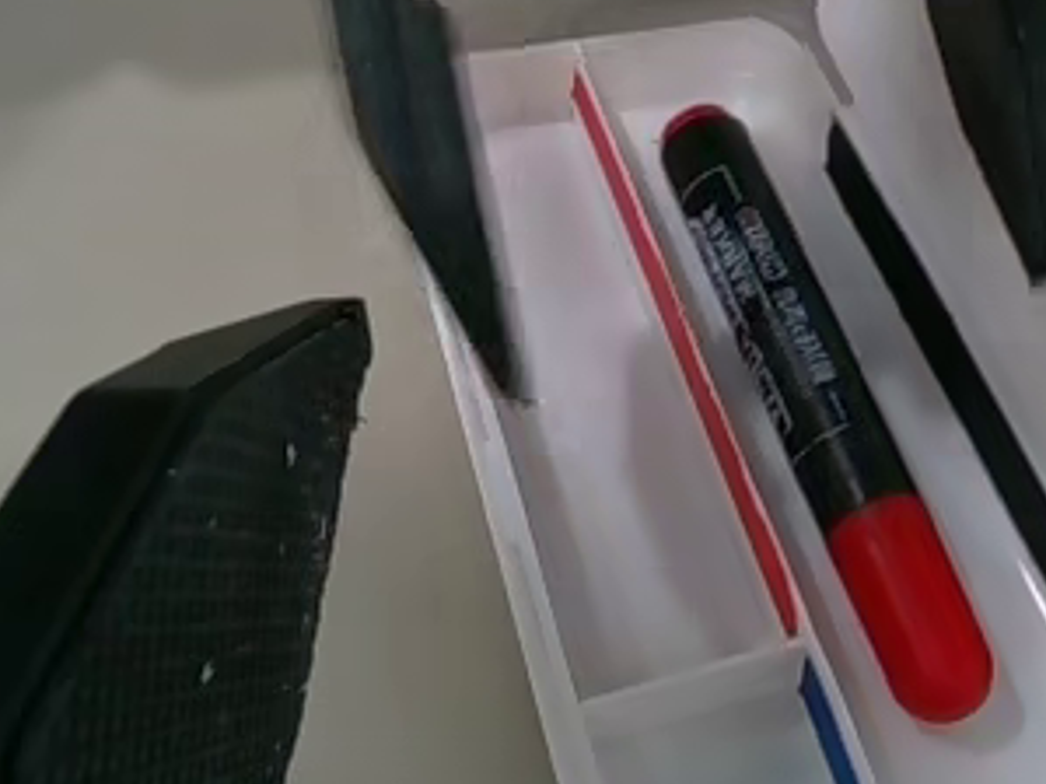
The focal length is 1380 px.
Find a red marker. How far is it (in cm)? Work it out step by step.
Position in the image: (876, 526)
Edges: (782, 433), (868, 394)
Size in pixels = √((868 - 782)² + (433 - 394)²) = 94 px
Physical size ≈ 1.6 cm
Depth = focal length · physical size / size in pixels = 1380 · 1.6 / 94 = 23.5 cm
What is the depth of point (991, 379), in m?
0.25
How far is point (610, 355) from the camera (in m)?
0.25
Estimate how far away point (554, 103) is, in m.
0.29
